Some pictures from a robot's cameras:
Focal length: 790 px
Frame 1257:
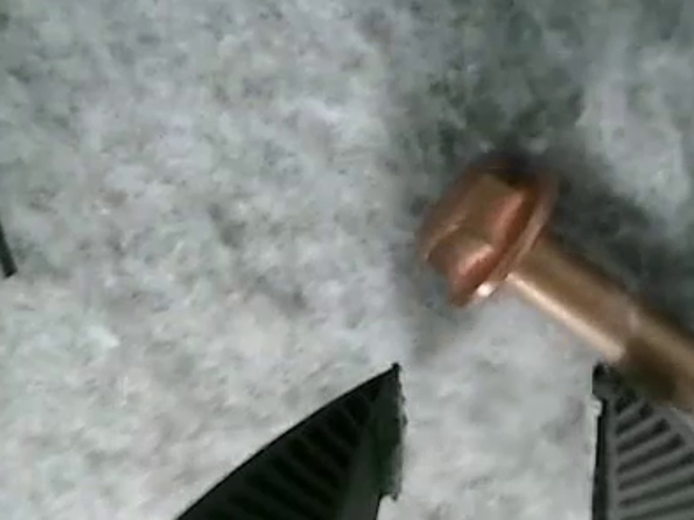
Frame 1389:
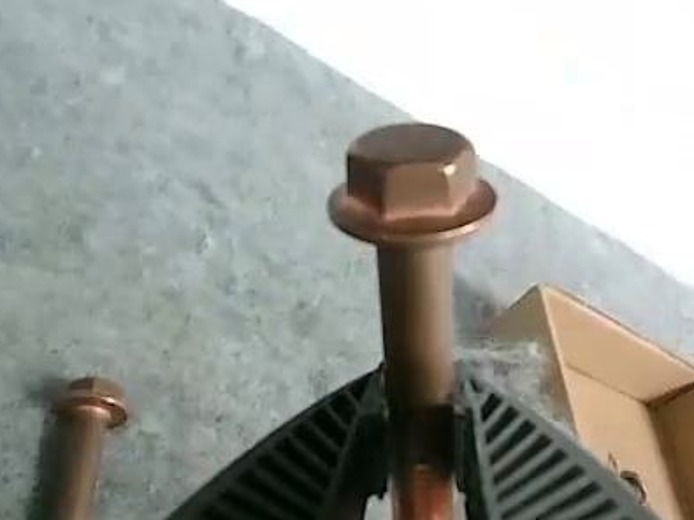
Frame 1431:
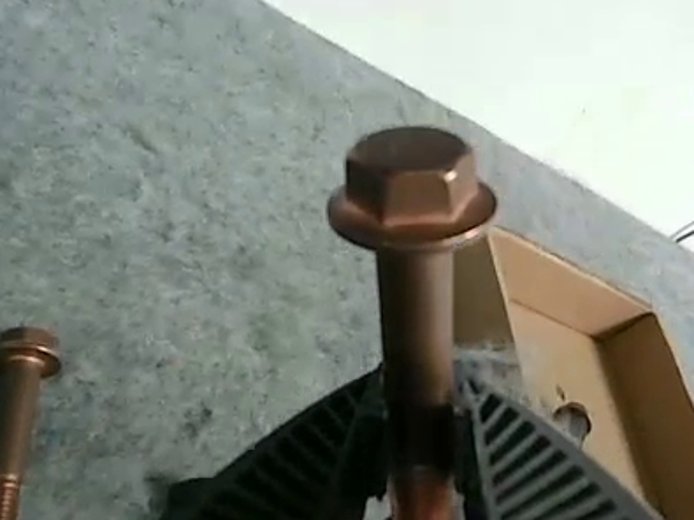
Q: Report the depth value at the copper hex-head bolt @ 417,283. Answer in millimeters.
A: About 109 mm
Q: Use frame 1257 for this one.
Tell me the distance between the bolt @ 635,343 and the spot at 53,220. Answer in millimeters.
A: About 94 mm
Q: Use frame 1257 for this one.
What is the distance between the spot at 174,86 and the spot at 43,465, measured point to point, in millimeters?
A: About 94 mm
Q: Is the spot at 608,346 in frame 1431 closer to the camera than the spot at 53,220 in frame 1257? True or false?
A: False
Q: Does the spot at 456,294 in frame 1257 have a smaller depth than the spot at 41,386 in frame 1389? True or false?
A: True
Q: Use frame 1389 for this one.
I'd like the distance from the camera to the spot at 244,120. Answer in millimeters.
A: About 452 mm
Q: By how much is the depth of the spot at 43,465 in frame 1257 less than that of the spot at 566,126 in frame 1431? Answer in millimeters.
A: 483 mm
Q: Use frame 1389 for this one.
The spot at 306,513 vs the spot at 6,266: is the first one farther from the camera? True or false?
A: False
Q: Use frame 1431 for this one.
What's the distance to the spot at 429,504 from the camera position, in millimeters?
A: About 127 mm
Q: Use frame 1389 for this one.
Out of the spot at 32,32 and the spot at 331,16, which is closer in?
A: The spot at 32,32
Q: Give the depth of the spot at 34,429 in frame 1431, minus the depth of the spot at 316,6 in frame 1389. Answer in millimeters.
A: -242 mm
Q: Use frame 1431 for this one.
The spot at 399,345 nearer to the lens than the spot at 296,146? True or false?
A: True
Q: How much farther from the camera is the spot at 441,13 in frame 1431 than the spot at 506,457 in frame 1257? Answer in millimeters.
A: 425 mm
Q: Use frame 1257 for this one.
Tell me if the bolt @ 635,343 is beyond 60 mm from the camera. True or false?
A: True
